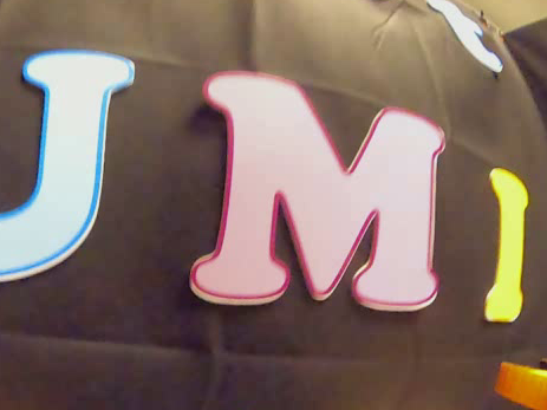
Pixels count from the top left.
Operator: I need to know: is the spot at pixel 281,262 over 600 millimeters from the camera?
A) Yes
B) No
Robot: B)
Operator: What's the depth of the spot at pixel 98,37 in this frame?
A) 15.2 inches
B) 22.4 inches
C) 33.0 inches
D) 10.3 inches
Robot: A)
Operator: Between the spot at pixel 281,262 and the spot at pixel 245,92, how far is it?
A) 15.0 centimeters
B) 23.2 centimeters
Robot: B)
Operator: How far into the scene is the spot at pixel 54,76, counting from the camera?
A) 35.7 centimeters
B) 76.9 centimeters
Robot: A)
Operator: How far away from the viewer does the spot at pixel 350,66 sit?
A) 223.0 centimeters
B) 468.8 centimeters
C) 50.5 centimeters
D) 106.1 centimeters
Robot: C)
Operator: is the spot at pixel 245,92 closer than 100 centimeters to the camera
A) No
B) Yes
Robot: B)
